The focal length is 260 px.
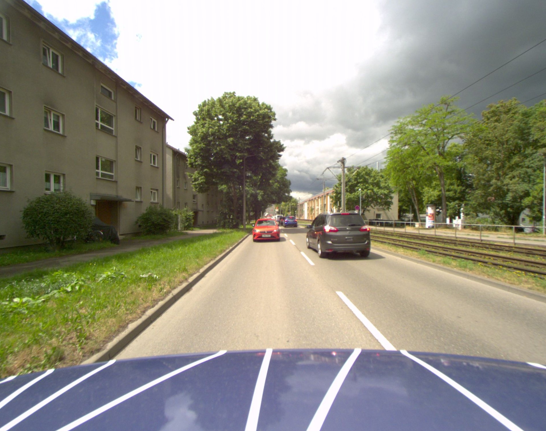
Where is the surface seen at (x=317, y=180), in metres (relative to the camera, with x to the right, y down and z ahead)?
(5.02, -3.95, 29.59)

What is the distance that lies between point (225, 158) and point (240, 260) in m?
16.8

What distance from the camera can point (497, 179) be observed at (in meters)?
26.7

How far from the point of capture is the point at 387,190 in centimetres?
4969

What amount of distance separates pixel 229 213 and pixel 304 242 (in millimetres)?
13563

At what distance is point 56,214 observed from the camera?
29.8 feet

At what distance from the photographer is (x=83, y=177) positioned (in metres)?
13.1

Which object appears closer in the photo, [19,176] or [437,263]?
[437,263]

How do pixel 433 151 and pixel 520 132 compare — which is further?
pixel 433 151

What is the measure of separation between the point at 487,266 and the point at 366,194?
4369cm

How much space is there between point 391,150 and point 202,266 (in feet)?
95.6

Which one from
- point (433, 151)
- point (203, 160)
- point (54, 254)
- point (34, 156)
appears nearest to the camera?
point (54, 254)

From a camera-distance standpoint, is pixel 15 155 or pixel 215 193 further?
pixel 215 193

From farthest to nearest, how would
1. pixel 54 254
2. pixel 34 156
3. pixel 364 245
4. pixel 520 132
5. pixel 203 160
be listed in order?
pixel 520 132 > pixel 203 160 > pixel 34 156 > pixel 54 254 > pixel 364 245

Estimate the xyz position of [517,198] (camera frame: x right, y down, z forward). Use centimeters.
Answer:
(2380, -160, 2576)

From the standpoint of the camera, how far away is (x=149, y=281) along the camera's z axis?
583cm

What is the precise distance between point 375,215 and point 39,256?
2251 inches

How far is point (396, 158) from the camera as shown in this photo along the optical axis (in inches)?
1258

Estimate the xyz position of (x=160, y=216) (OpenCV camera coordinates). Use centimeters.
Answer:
(-728, 10, 1682)

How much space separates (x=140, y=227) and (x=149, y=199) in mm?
2237

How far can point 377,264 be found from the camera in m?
8.53

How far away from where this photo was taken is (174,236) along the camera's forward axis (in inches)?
713

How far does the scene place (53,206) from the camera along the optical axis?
926 cm
